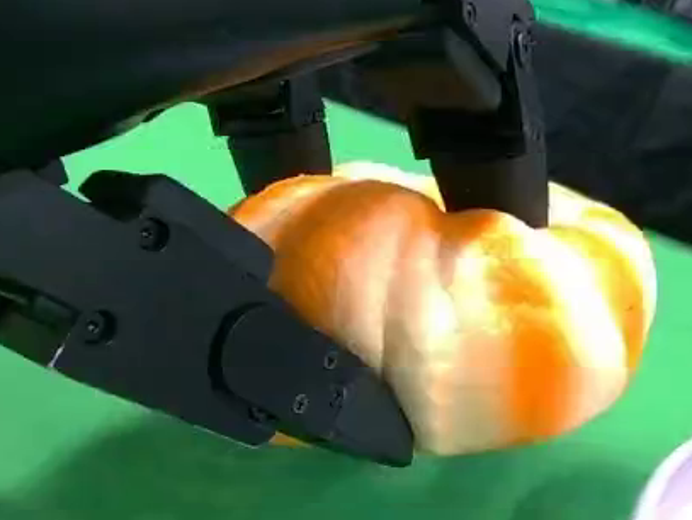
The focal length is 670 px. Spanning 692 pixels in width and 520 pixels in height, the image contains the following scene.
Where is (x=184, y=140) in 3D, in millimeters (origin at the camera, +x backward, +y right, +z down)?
(-408, -95, -72)

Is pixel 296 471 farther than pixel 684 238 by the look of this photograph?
No

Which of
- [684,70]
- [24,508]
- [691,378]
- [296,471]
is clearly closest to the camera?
[24,508]

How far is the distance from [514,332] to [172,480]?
0.10m

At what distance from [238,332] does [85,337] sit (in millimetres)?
20

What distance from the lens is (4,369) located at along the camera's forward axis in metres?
0.20

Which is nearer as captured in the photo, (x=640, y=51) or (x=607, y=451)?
(x=607, y=451)

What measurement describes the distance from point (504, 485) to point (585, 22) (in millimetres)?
715

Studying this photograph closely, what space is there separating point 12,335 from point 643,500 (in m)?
0.14

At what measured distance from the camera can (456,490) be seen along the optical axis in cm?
18.5

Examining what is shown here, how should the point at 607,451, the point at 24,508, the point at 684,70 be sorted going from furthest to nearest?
the point at 684,70
the point at 607,451
the point at 24,508

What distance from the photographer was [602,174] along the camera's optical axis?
764mm

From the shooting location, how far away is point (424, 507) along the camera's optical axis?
17.9 cm

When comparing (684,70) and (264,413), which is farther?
(684,70)

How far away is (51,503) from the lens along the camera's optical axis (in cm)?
16.4

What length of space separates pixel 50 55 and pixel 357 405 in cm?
7.7

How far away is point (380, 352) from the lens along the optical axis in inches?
4.93

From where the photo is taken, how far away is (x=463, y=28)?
0.11 m

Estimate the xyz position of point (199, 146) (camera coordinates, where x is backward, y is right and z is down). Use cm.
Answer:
(-40.1, -8.4, -6.7)

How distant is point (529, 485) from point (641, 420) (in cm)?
6.3

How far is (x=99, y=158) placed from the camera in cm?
35.7

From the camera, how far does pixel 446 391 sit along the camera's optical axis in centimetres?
12.4

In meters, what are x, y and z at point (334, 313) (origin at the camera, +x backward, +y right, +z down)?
(-0.125, -0.002, 0.010)
